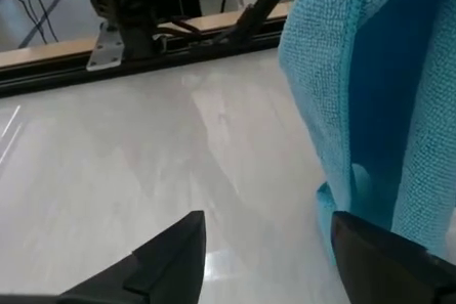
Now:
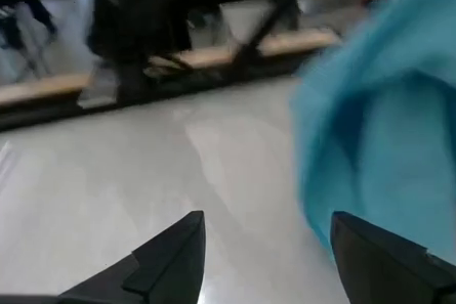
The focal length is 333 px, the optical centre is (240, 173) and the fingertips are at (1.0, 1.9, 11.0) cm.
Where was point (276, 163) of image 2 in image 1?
[282, 132]
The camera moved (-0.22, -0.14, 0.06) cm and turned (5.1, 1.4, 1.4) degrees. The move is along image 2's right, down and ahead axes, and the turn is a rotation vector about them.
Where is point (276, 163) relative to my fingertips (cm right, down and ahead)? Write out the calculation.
Match in image 1: (282, 132)
Lens distortion: small
With the camera's turn undone = (282, 132) rotated by (-5.1, -1.4, -1.4) degrees = (273, 161)
Disparity in x = 273 - 276 = -3 px, too small to triangulate
Depth ≈ 35.0 cm
Right of the camera = (x - centre x) · depth / focal length = (276 - 240) · 35.0 / 333 = 3.8 cm
Down from the camera = (y - centre y) · depth / focal length = (163 - 173) · 35.0 / 333 = -1.1 cm
From the fingertips = (right, down, depth) - fingertips = (3.8, -1.1, 35.0) - (1.0, 1.9, 11.0) = (2.8, -3.0, 24.0) cm
Between the fingers? no
